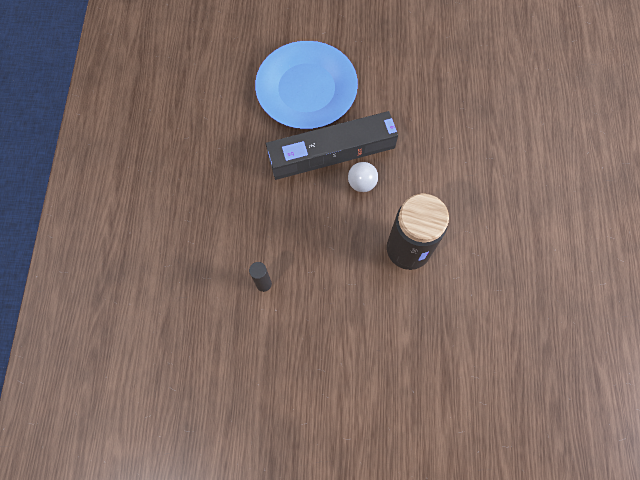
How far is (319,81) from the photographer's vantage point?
85.1 centimetres

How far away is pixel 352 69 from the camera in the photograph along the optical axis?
0.84 metres

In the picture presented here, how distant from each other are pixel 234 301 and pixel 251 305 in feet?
0.08

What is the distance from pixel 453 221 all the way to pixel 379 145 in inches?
5.99

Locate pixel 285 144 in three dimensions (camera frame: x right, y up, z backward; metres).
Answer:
(-0.049, 0.135, -0.776)

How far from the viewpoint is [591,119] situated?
2.723 feet

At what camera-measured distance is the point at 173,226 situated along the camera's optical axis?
78.1 centimetres

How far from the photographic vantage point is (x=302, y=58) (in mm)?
860

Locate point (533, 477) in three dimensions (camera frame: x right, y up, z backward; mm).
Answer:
(262, -291, -672)

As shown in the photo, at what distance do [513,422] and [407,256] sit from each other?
248 mm

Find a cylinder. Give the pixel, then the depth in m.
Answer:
[260,276], 0.681 m

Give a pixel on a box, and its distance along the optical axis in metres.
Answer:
(332, 145), 0.774 metres

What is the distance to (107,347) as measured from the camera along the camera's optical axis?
0.73 m

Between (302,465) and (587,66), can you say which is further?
(587,66)

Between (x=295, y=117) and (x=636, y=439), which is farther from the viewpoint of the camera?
(x=295, y=117)

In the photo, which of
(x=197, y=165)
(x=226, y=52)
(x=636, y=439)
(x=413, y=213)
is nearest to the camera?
(x=413, y=213)

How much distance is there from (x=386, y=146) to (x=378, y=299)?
22.6 centimetres

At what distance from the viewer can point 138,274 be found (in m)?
0.76

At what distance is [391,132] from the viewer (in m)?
0.78
